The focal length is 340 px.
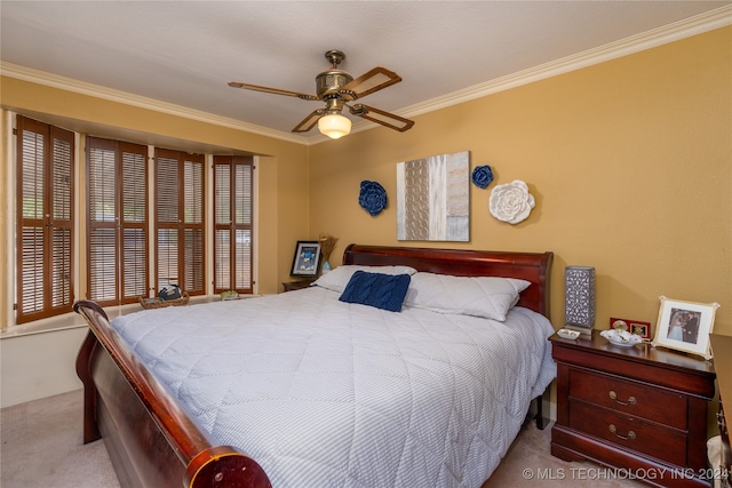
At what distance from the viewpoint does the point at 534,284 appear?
242 centimetres

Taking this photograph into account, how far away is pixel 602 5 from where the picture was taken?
1827mm

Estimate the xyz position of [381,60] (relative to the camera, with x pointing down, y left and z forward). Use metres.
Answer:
(-1.29, -0.11, 2.36)

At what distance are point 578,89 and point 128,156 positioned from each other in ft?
13.6

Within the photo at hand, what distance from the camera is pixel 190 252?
3.96 m

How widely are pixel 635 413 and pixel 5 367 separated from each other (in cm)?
425

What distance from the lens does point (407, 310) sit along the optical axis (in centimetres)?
246

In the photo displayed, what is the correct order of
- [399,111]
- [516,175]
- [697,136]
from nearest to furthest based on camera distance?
[697,136]
[516,175]
[399,111]

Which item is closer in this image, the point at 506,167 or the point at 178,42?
the point at 178,42

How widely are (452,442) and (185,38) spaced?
267cm

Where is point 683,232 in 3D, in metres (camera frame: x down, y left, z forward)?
(-0.07, -1.86, 1.98)

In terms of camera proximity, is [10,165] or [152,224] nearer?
[10,165]

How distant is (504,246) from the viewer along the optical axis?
8.87 ft

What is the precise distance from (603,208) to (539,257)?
51cm

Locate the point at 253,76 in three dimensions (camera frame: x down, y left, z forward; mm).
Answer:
(-1313, 880, 2639)

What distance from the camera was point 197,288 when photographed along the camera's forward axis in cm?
402

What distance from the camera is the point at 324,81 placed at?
204 cm

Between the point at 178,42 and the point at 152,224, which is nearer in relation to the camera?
the point at 178,42

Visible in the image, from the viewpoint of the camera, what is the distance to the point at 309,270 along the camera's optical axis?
4164 mm

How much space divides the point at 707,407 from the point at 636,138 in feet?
5.04

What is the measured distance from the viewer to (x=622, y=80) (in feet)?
7.17

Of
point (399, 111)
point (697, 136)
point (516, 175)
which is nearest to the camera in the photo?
point (697, 136)

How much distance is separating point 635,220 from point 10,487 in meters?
3.86
